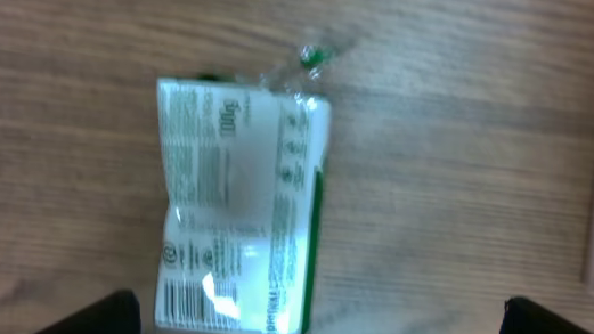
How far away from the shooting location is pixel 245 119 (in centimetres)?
11.8

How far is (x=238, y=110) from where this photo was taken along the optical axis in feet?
0.387

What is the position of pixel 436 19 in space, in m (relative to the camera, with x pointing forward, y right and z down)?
(0.142, 0.054, -0.057)

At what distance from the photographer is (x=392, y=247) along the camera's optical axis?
152mm

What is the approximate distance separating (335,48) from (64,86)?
0.105m

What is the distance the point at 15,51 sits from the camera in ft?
0.483

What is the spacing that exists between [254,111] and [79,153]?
3.14 inches

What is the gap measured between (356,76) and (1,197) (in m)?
0.148

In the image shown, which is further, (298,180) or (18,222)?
(18,222)

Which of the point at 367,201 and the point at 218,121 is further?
the point at 367,201

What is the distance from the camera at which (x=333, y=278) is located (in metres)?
0.154

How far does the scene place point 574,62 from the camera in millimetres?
141

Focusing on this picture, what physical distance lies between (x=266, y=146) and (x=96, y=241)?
0.088 m

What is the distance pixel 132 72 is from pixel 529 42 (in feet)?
0.510

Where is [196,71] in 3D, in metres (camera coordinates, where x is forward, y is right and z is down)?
(0.146, -0.038, -0.037)

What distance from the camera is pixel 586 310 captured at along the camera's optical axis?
0.152m

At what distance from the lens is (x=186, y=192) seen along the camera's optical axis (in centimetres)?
12.2

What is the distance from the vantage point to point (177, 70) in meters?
0.146

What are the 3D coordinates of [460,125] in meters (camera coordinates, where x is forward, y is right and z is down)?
(0.146, 0.066, -0.017)

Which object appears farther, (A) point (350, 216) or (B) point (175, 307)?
(A) point (350, 216)

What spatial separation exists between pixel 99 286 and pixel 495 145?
0.567 ft
